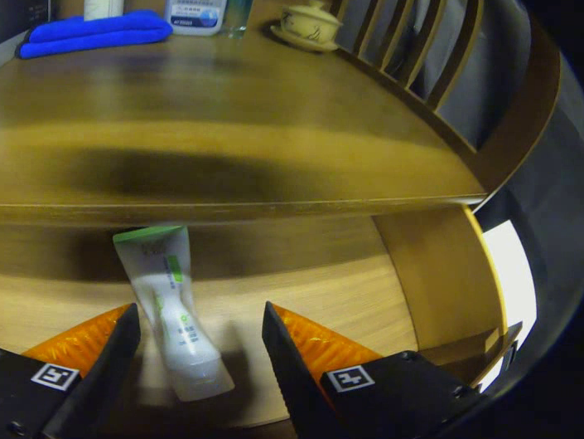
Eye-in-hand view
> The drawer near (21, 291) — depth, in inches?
4.5 inches
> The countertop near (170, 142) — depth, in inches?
4.0 inches
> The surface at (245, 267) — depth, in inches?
8.2 inches
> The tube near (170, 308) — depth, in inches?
5.6 inches
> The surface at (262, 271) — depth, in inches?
8.3 inches
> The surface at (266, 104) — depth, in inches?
5.8 inches
